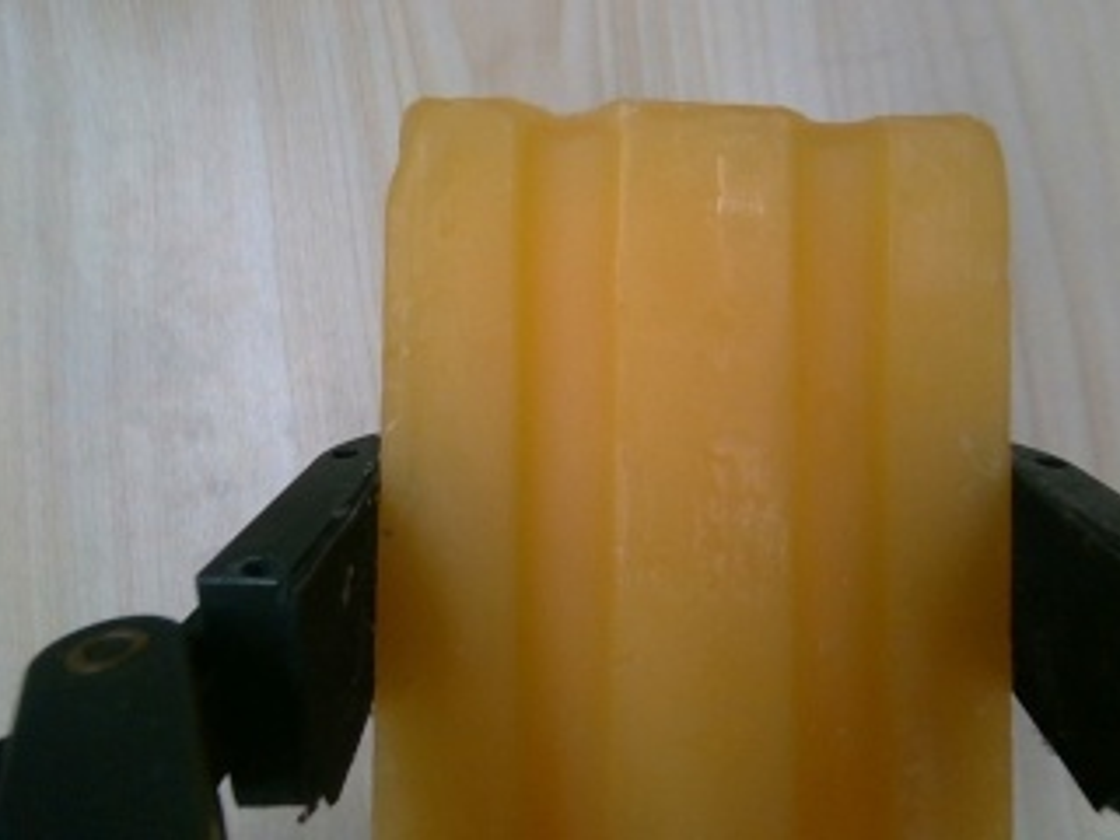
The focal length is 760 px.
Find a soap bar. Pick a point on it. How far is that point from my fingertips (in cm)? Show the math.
Where the fingertips would meet: pixel (667, 463), depth ~ 11.2 cm
Soap bar: pixel (694, 586), depth ~ 7.2 cm
Forward = object depth - fingertip depth = 7.2 - 11.2 = -4.0 cm
Right of the fingertips ~ -0.1 cm
Down from the fingertips ~ 0.9 cm
Straight-line distance = sqrt(forward**2 + right**2 + down**2) = sqrt((-4.0)**2 + (-0.1)**2 + 0.9**2) = 4.1 cm
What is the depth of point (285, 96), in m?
0.174
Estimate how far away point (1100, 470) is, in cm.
17.9
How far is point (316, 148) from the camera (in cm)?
17.4
